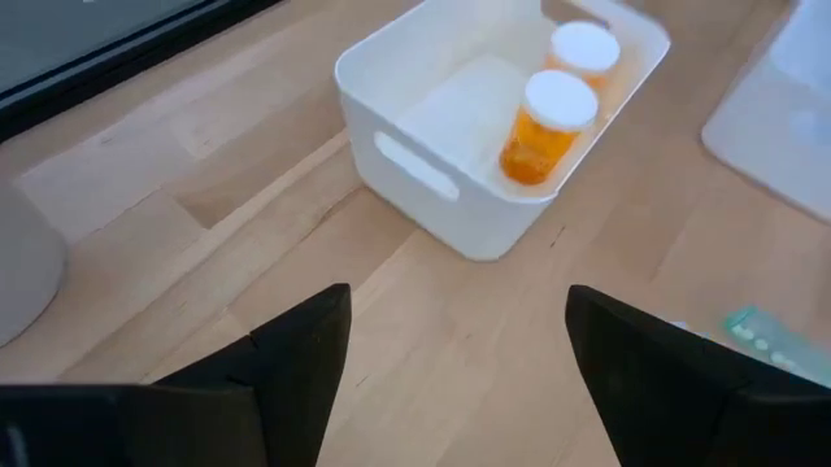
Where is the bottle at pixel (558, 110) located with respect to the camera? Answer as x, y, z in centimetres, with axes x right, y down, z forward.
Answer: (8.2, -7.4, 24.5)
